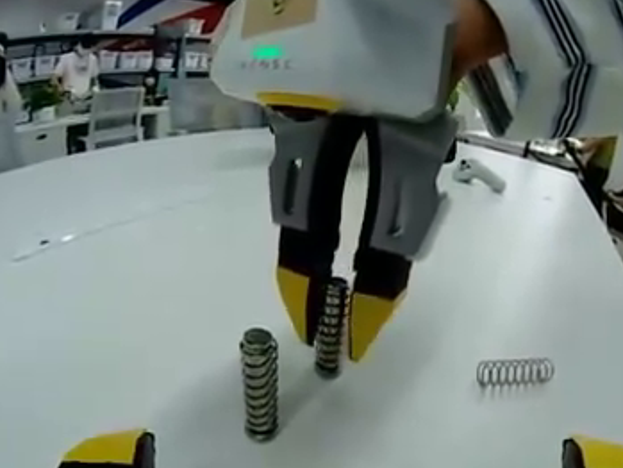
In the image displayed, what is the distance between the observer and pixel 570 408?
0.172 meters

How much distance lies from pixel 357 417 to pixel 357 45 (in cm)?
16.8

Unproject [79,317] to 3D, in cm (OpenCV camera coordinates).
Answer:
(-17.4, 5.6, 23.7)

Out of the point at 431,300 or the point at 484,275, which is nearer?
the point at 431,300

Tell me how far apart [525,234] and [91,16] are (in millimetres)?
6526

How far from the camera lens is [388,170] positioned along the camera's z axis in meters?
0.155

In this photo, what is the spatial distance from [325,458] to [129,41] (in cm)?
620.8

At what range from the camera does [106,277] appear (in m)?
0.293

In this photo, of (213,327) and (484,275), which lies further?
(484,275)

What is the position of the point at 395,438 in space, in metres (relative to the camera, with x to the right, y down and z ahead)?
(0.039, 0.100, 0.162)

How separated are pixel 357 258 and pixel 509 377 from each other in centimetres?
13.2

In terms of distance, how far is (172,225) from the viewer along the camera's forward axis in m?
0.412

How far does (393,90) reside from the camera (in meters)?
0.107

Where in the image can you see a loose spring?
[516,372]

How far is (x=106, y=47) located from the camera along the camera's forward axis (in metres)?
4.652

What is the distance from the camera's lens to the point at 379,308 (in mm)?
172

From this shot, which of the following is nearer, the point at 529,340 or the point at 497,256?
the point at 529,340

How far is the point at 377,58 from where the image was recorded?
9.8 centimetres
